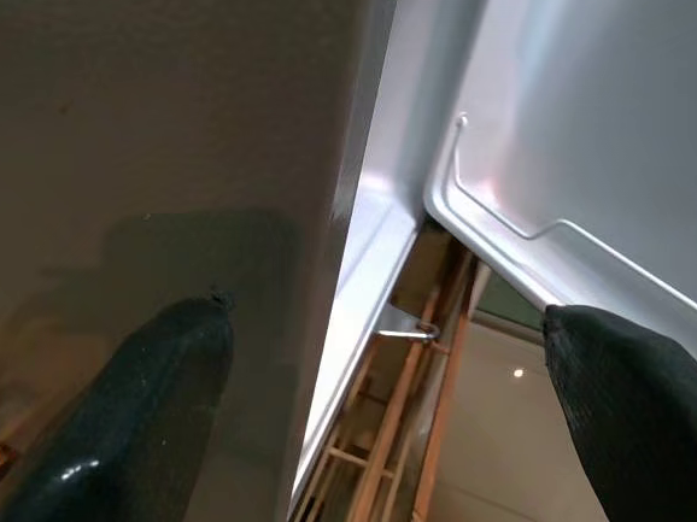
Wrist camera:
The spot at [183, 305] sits 89 millimetres from the camera.
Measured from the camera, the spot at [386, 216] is 452 millimetres away.
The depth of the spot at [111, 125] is 102 millimetres.
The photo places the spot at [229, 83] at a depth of 93 millimetres.
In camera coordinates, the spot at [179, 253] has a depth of 112 millimetres.
